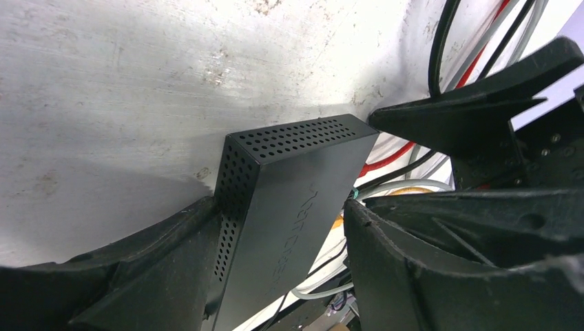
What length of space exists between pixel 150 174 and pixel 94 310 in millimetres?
67

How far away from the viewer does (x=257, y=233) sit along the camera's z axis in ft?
0.514

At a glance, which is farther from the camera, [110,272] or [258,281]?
[258,281]

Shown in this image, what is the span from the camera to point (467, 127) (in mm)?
206

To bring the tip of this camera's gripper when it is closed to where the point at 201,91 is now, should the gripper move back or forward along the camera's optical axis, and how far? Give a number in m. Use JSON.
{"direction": "back", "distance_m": 0.038}

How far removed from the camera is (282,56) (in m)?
0.129

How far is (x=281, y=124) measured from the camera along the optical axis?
0.156 m

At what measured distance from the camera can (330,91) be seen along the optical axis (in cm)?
17.0

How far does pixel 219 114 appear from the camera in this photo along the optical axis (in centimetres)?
12.4

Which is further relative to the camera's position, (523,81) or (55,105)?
(523,81)

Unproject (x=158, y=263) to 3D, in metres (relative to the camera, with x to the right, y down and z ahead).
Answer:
(-0.036, 0.026, 0.082)

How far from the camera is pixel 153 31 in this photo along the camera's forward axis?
0.288 ft

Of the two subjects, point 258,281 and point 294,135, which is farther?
point 258,281

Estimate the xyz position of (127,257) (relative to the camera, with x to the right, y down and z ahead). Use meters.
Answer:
(-0.040, 0.022, 0.073)

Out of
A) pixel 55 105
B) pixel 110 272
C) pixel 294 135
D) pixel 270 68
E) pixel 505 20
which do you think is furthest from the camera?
pixel 505 20

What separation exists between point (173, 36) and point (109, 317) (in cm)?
7.9

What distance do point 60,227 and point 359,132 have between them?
0.149 m

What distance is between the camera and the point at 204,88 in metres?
0.112

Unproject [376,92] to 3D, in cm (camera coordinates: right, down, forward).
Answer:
(6.0, -5.4, 20.9)

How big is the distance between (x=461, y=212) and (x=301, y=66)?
0.374ft

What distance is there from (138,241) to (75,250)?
4.8 cm

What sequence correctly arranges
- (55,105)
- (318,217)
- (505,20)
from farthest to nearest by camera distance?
(505,20) > (318,217) > (55,105)

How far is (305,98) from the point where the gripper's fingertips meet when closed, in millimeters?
56

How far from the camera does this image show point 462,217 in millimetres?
159

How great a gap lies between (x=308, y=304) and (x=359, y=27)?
442 millimetres

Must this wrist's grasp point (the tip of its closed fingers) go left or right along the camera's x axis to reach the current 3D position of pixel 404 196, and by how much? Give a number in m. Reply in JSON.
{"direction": "right", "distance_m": 0.073}

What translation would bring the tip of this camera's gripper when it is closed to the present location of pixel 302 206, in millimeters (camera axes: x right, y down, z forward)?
(12, 5, 25)
